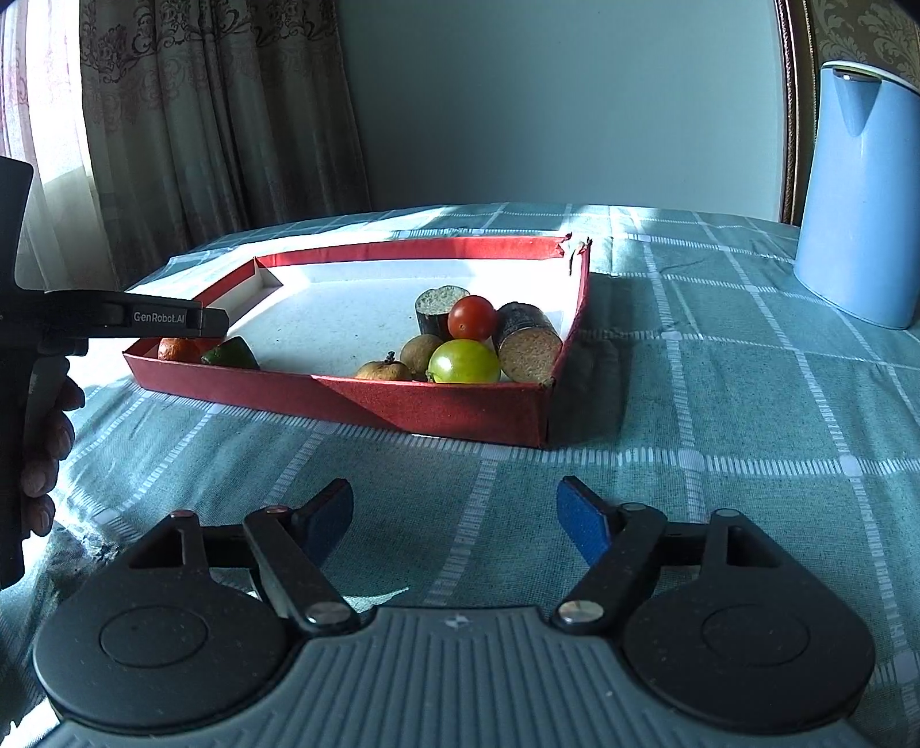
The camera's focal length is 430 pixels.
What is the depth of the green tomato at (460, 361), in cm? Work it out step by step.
True size ~ 3.3 cm
Opposite edges: (429, 361), (498, 361)
Size in the image = 498 - 429 = 69 px
Depth = focal length * true size / size in the image = 430 * 3.3 / 69 = 20.6 cm
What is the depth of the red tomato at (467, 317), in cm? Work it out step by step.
True size ~ 2.5 cm
Opposite edges: (448, 315), (496, 320)
Size in the image = sqrt((496 - 448)**2 + (320 - 315)**2) = 48 px
Depth = focal length * true size / size in the image = 430 * 2.5 / 48 = 22.4 cm
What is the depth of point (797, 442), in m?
0.159
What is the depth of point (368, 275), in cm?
37.1
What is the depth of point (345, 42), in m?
1.034
